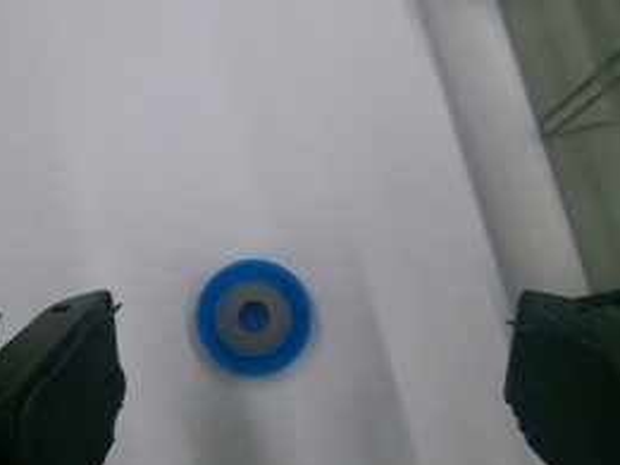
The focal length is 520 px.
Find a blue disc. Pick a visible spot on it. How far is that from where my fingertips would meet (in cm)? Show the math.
Where the fingertips would meet: at (307, 316), depth ~ 11.2 cm
Blue disc: at (253, 306), depth ~ 13.2 cm
Forward = object depth - fingertip depth = 13.2 - 11.2 = 2.0 cm
Right of the fingertips ~ -1.2 cm
Down from the fingertips ~ -0.1 cm
Total distance = sqrt(forward**2 + right**2 + down**2) = sqrt(2.0**2 + (-1.2)**2 + (-0.1)**2) = 2.3 cm
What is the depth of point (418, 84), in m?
0.144
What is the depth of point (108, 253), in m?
0.140
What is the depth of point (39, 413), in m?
0.065
